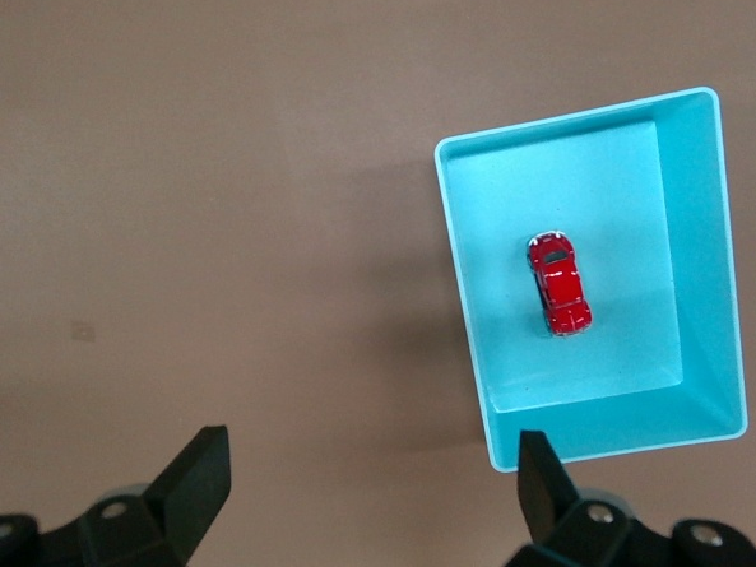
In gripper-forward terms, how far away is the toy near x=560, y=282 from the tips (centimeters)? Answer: 33.9 cm or so.
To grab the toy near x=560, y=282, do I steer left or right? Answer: Should be right.
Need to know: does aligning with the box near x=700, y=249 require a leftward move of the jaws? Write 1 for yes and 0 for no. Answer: 0
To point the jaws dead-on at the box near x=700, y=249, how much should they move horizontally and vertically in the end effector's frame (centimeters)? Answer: The gripper should go 29.1 cm to the right and 3.7 cm up.
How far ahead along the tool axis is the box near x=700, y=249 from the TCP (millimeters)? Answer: 310 mm.
